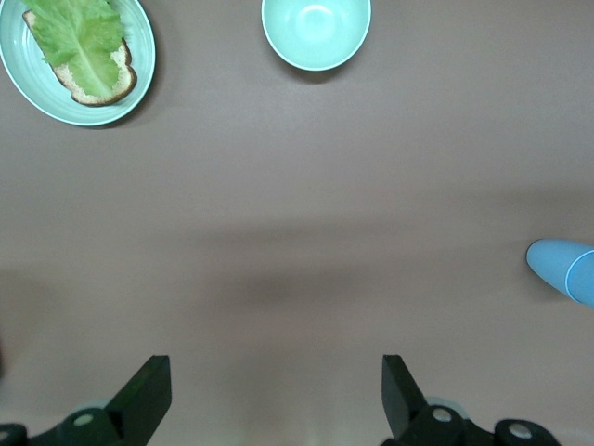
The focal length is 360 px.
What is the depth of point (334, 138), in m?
0.522
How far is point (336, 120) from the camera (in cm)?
51.6
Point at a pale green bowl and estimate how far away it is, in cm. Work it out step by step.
Location: (316, 34)
Edges: (266, 35), (366, 35)
Size in pixels = 366 − 266 = 100 px
True size ≈ 12.6 cm
Depth = focal length × true size ÷ size in pixels = 360 × 12.6 ÷ 100 = 45.4 cm
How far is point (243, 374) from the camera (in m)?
0.606
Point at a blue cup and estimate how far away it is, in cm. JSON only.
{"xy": [563, 262], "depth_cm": 48.3}
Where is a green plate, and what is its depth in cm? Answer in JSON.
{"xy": [32, 74], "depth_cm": 48.1}
